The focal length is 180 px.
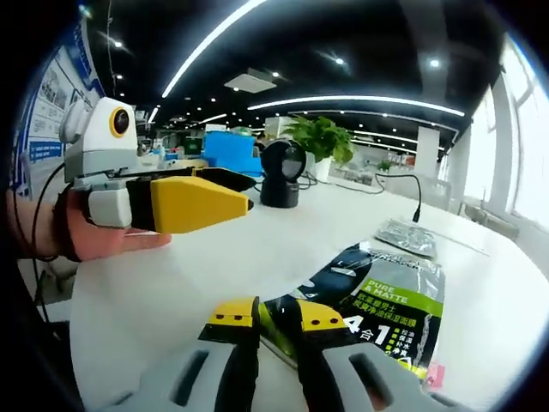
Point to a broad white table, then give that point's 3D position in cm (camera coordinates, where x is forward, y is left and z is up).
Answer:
(171,283), at (12.5, 9.7, -6.1)

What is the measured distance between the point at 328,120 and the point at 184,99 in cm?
585.1

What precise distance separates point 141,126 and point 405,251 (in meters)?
5.50

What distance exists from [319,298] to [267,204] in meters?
0.26

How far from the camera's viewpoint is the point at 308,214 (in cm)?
34.6

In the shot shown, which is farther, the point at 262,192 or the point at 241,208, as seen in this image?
the point at 262,192

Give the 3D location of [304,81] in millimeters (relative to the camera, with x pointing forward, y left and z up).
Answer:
(3369, -455, 2974)

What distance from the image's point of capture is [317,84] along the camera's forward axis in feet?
11.11

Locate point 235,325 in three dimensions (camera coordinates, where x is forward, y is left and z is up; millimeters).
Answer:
(71, 23, -53)

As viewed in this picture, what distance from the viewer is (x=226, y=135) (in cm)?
53.4

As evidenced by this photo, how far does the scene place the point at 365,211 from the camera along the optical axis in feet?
1.37

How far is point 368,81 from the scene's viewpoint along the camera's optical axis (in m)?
2.71

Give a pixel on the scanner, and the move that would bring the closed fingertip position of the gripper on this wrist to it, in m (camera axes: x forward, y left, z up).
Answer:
(283, 176), offset (0.217, 0.014, 0.124)

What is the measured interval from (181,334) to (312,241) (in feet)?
0.62

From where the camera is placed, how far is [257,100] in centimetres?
465.7

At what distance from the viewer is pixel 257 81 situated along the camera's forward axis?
3189 mm

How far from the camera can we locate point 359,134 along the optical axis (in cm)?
520.6

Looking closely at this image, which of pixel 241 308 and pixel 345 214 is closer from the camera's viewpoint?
pixel 241 308

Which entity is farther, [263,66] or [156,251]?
[263,66]

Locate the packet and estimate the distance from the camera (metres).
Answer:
[386,300], 0.112 metres
